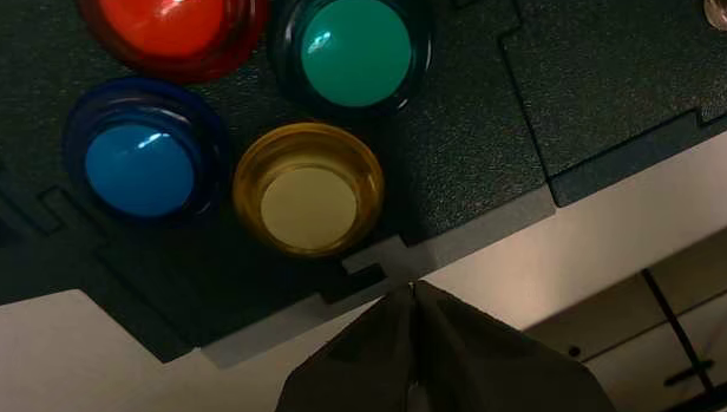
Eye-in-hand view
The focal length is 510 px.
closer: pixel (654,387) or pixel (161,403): Pixel (161,403)
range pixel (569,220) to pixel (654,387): 27.4cm
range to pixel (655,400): 42.6cm
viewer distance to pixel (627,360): 40.1cm
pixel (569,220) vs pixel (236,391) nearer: Pixel (569,220)
